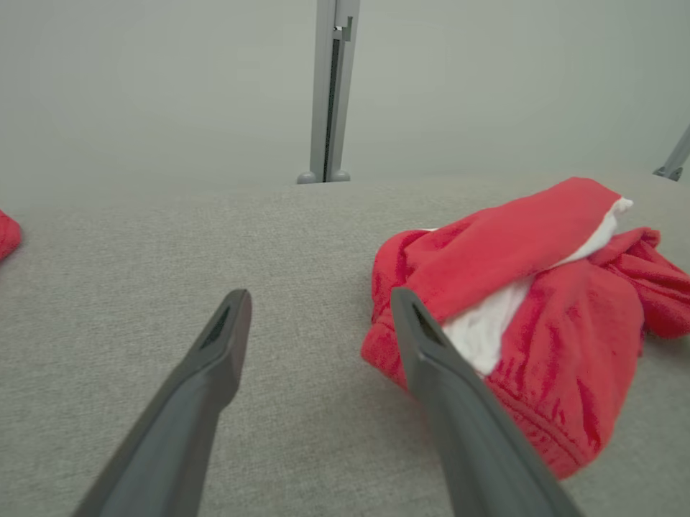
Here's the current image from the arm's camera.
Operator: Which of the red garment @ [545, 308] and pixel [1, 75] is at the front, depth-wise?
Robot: the red garment @ [545, 308]
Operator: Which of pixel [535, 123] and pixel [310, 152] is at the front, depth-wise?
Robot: pixel [310, 152]
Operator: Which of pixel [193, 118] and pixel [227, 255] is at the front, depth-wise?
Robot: pixel [227, 255]
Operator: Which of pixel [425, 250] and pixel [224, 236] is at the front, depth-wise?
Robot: pixel [425, 250]
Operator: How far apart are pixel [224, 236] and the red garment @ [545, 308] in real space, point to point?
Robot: around 9.0 inches
